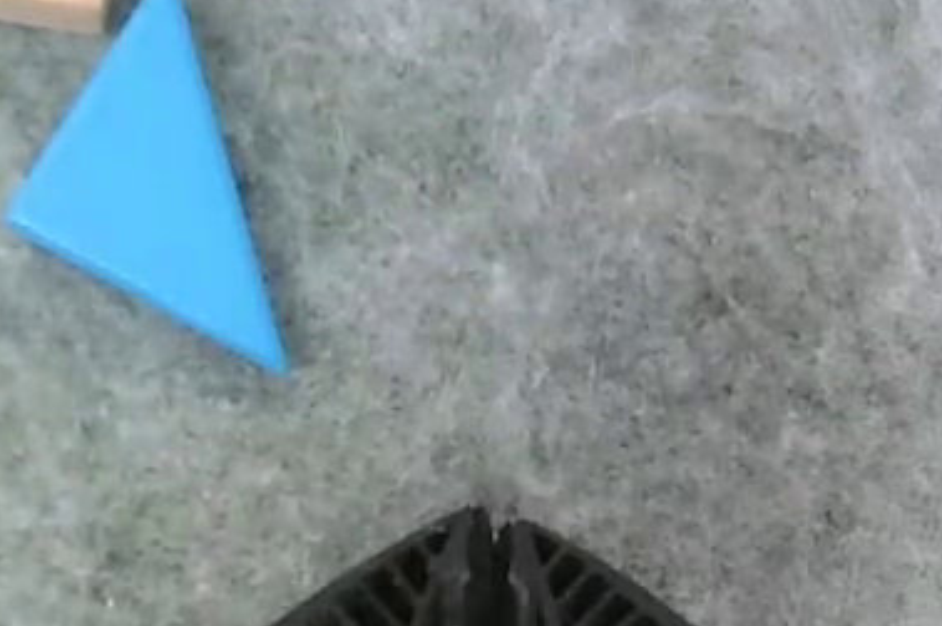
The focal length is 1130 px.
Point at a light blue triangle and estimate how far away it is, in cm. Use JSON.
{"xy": [132, 195], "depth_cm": 12.9}
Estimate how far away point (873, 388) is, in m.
0.17
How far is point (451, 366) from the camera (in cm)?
14.9
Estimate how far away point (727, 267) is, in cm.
16.5
